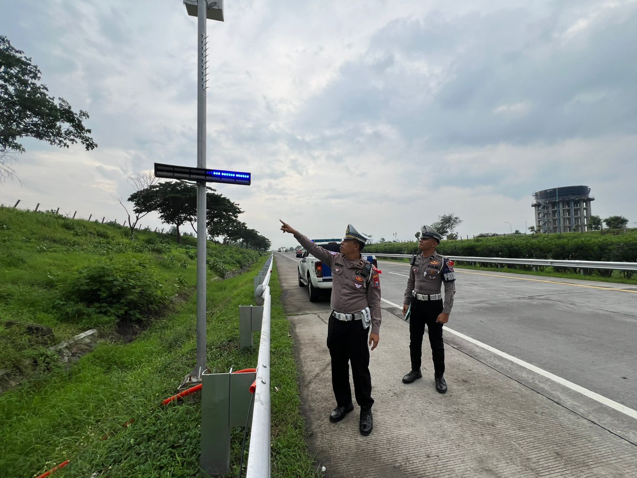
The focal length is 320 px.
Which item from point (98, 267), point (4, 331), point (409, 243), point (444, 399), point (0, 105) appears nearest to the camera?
point (444, 399)

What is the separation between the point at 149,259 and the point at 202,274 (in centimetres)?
1249

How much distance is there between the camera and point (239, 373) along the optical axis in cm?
213

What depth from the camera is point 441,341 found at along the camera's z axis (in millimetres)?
3680

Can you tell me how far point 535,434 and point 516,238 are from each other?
20097 millimetres

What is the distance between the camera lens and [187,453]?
2510mm

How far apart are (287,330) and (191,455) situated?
353 cm

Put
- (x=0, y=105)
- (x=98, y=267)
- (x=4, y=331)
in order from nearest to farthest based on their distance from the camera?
(x=4, y=331) < (x=98, y=267) < (x=0, y=105)

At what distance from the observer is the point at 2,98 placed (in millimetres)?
12758

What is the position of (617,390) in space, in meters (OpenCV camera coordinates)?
(3.16, 1.60, 3.33)

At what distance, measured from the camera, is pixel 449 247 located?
969 inches

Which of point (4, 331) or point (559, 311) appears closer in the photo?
point (4, 331)

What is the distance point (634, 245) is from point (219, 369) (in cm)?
1650

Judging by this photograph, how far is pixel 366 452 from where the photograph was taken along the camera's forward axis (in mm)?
2543

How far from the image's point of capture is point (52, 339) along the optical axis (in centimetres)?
504

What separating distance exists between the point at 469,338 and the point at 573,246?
13930mm

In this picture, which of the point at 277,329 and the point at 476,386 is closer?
the point at 476,386

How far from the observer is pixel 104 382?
14.2ft

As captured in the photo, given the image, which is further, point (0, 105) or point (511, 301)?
point (0, 105)

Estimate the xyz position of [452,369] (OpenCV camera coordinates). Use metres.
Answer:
(1.73, 1.69, 4.07)

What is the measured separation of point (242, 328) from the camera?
177 inches

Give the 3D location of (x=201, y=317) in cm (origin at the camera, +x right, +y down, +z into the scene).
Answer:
(-137, 92, 370)

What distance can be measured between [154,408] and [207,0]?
4.59 metres
